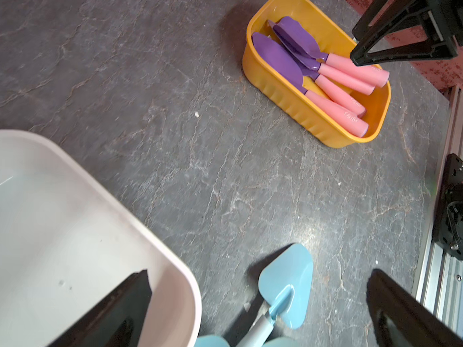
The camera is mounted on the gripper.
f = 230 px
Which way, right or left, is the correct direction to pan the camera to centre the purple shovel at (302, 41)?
right
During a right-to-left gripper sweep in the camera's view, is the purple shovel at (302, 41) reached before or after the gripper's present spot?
before
